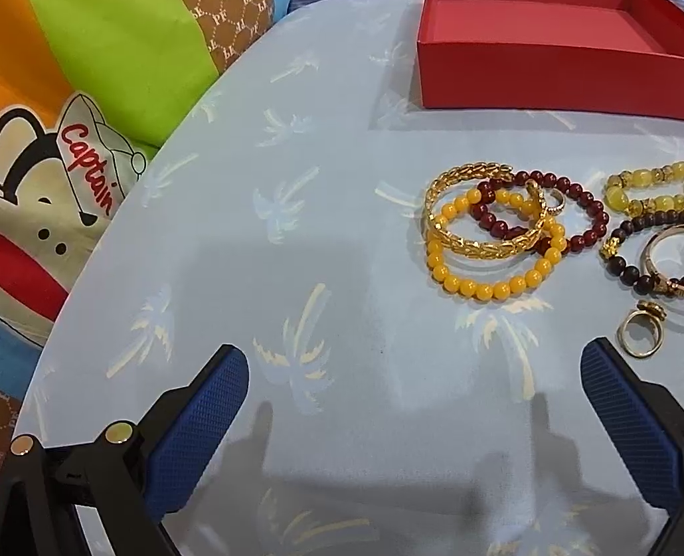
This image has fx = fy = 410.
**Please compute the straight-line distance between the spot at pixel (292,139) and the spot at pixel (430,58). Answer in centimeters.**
10.4 cm.

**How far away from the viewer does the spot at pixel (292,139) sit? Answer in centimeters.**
25.9 cm.

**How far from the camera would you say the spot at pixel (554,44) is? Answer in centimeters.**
18.6 cm.

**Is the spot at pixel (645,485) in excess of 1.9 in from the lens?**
Yes.

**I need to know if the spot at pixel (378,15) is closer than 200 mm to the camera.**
No.

